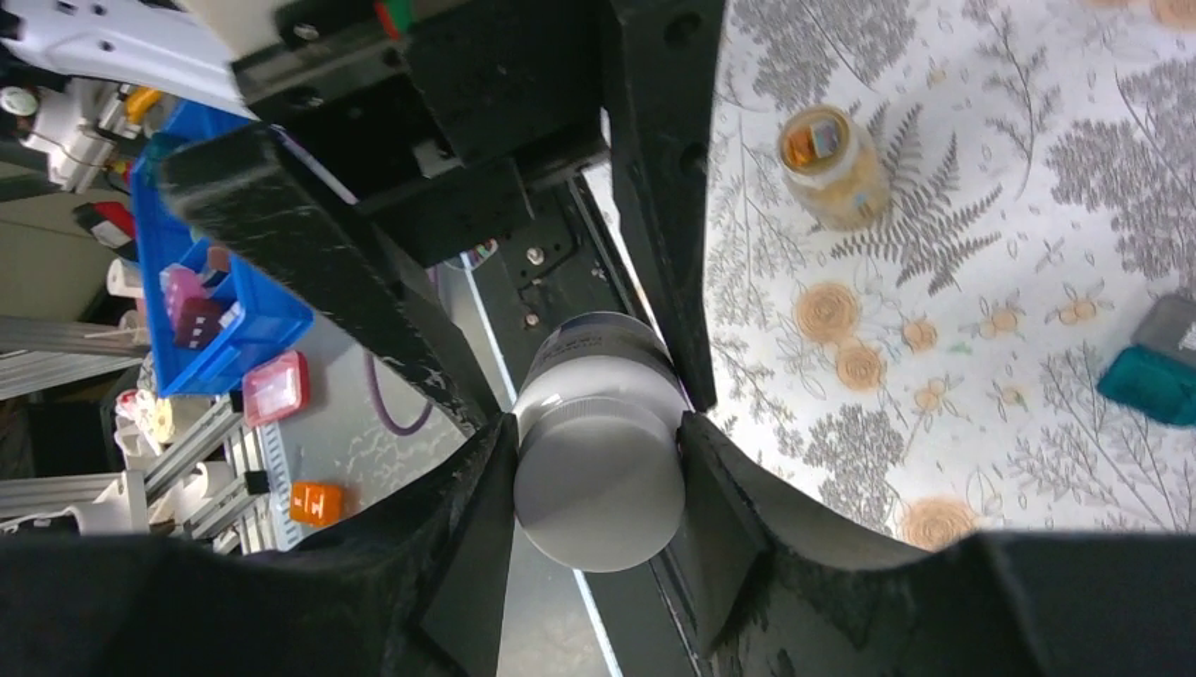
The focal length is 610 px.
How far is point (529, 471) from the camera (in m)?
0.133
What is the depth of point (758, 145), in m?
0.432
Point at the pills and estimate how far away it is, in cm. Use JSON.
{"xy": [844, 198], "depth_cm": 33.8}
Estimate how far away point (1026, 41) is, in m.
0.350
